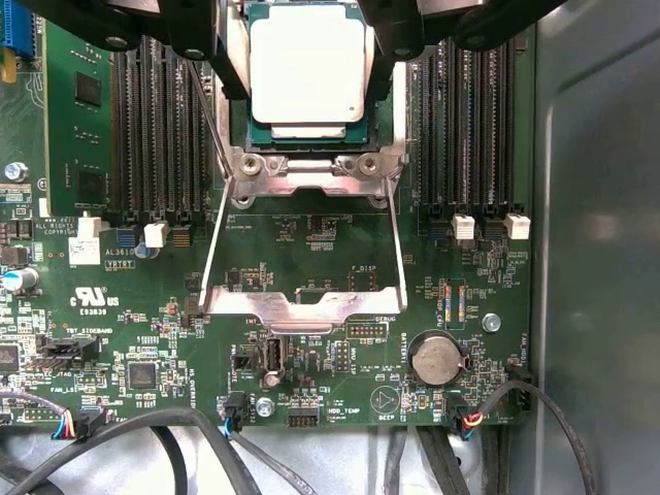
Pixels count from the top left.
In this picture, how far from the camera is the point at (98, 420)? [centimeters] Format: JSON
{"value_cm": 16.8}
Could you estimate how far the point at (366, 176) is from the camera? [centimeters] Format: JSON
{"value_cm": 16.2}
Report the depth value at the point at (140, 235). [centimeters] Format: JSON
{"value_cm": 16.1}
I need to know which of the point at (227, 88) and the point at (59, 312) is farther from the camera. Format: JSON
{"value": "point at (59, 312)"}
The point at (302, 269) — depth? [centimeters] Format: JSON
{"value_cm": 16.8}
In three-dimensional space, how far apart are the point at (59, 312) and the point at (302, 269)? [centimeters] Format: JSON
{"value_cm": 10.4}
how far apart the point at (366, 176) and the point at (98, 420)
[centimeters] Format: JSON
{"value_cm": 14.9}
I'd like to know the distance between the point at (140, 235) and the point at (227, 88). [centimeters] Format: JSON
{"value_cm": 6.7}
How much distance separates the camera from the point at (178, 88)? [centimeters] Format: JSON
{"value_cm": 16.2}
